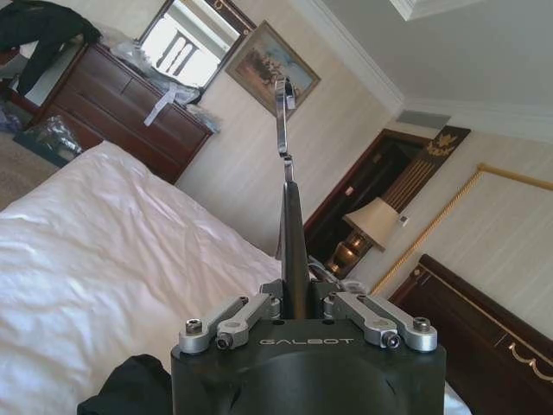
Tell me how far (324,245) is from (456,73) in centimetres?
222.0

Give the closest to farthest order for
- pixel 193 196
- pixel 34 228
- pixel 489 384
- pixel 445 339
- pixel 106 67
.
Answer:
pixel 34 228
pixel 489 384
pixel 445 339
pixel 106 67
pixel 193 196

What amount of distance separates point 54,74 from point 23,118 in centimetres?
44.6

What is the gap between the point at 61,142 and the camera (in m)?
2.650

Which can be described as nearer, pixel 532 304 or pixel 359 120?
pixel 532 304

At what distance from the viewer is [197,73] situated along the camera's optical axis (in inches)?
127.32

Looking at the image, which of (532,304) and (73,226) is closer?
(73,226)

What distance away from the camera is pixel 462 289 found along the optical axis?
2102mm

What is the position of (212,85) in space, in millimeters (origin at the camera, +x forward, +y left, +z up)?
(3345, 651, 1252)

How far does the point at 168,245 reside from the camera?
3.585ft

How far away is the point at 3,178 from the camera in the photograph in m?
1.923

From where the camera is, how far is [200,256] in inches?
46.93

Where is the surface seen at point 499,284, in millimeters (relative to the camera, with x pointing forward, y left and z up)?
(2012, -1320, -428)

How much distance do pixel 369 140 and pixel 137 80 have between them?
256.1 centimetres

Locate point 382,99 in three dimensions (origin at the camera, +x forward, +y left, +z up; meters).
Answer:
(3.875, -1.189, 1.283)

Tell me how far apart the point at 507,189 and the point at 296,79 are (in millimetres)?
2202

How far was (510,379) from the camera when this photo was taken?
5.522ft

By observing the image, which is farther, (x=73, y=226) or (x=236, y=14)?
(x=236, y=14)

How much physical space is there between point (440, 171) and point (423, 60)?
0.992 metres

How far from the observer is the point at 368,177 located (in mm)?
4005

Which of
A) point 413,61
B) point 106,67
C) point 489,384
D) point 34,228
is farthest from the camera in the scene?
point 413,61

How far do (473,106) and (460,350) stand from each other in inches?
84.45

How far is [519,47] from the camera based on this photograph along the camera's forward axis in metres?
2.104
